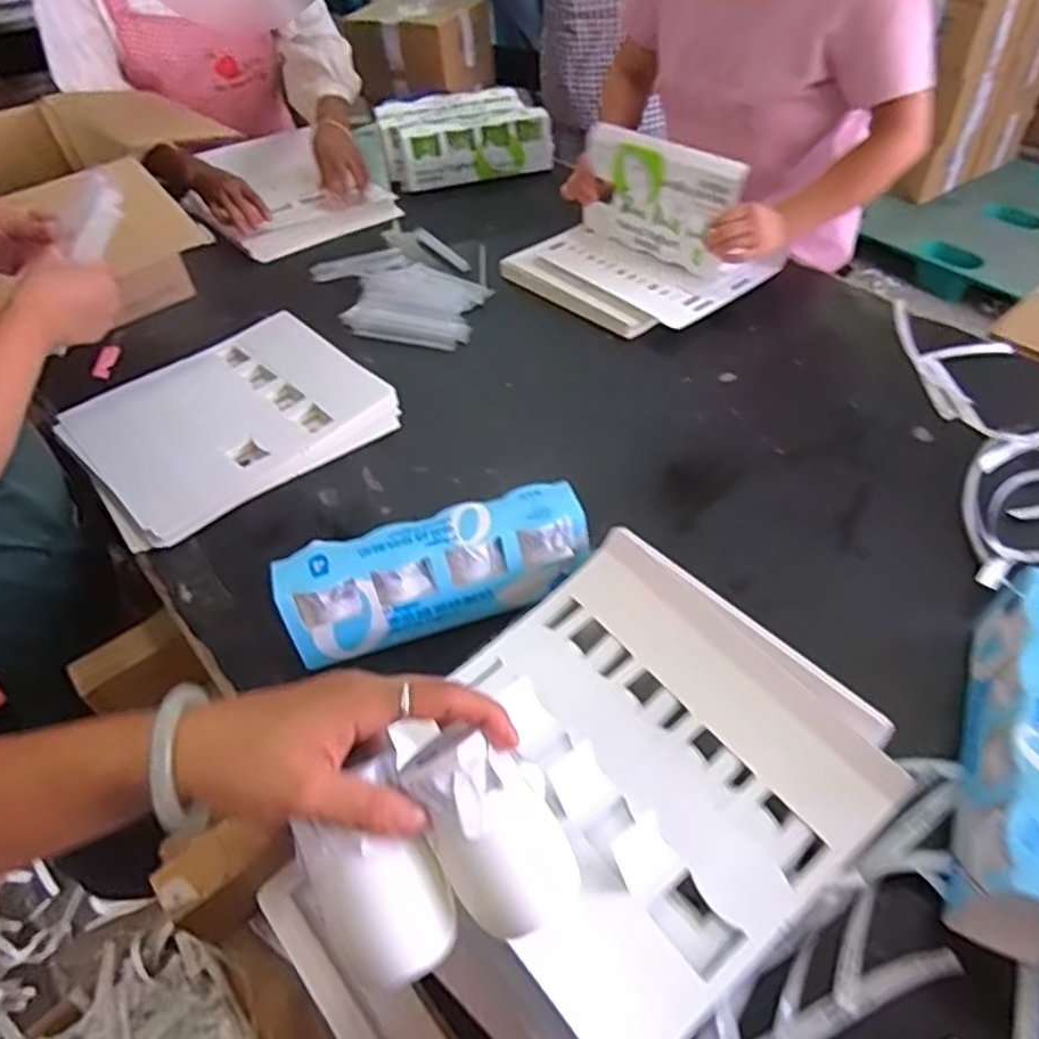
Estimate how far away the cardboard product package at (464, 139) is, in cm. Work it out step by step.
Opposite edges: (381, 150), (551, 127)
Physical size ≈ 32.5 cm
Apparent size = sqrt((551 - 381)^2 + (150 - 127)^2) = 172 px
Focal length ≈ 730 px
Depth = focal length * physical size / apparent size = 730 * 32.5 / 172 = 137.9 cm
